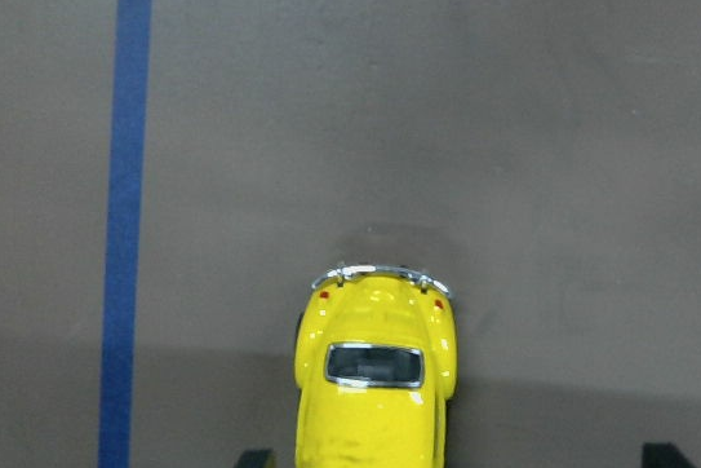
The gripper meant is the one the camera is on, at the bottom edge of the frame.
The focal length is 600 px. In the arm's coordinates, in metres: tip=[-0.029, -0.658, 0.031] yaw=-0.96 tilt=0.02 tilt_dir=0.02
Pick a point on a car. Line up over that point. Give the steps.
Car: at (375, 360)
Going straight down, the gripper lands at: (448, 419)
Gap right in the picture ≈ -0.021 m
Gap up in the picture ≈ 0.029 m
Picture right, in the arm's axes = (cos(yaw), sin(yaw)) = (cos(-0.96), sin(-0.96)) = (0.574, -0.819)
Picture up, in the arm's axes = (-sin(yaw), cos(yaw)) = (0.819, 0.574)
Move = gap right · picture right + gap up · picture up = -0.021 · (0.574, -0.819) + 0.029 · (0.819, 0.574) = (0.012, 0.034) m
Target = tip + move = (-0.029, -0.658) + (0.012, 0.034) = (-0.017, -0.624) m
Length of the move = √(0.012² + 0.034²) = 0.036 m
Already lined up (within 0.02 m)? 0.036 ≥ 0.02, so no
